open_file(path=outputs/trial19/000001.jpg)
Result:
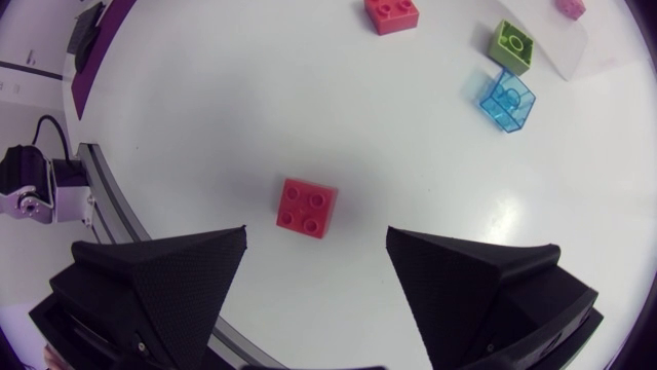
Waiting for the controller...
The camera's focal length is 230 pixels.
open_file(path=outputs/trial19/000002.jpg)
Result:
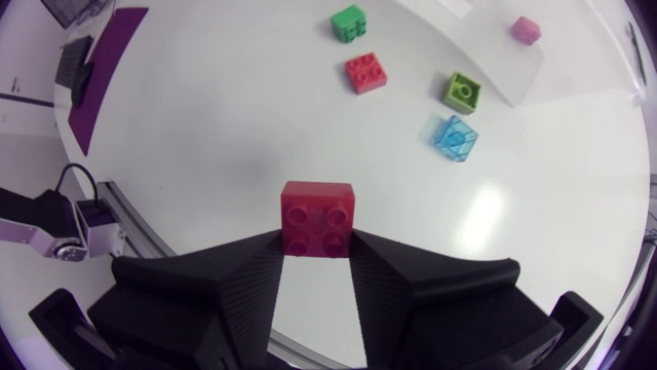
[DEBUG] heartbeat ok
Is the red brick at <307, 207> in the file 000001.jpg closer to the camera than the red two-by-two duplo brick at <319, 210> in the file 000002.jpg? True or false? false
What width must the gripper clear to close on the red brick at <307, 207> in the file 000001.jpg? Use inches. 1.3 inches
